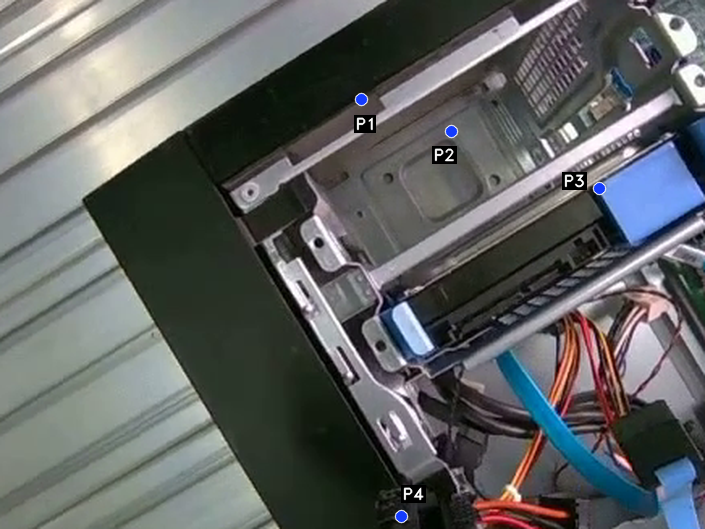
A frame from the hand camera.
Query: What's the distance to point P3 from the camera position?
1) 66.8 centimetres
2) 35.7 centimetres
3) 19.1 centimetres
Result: 3
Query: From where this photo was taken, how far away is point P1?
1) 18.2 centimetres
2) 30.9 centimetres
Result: 1
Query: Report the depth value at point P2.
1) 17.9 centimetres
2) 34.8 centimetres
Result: 2
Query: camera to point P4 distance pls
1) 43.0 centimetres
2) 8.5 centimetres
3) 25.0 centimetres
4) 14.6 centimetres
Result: 4
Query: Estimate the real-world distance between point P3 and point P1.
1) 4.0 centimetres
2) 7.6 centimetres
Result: 2
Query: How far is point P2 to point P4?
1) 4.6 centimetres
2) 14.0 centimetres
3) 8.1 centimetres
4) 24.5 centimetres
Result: 4
